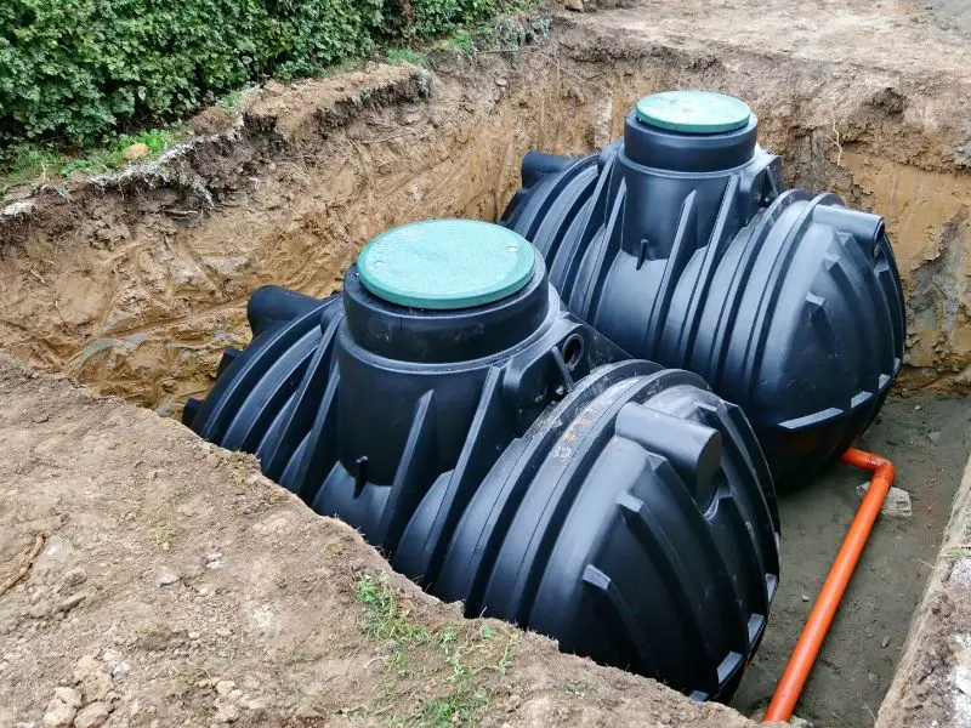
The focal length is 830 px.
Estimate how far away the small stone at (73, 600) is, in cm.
203.3
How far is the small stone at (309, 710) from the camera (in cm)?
179.3
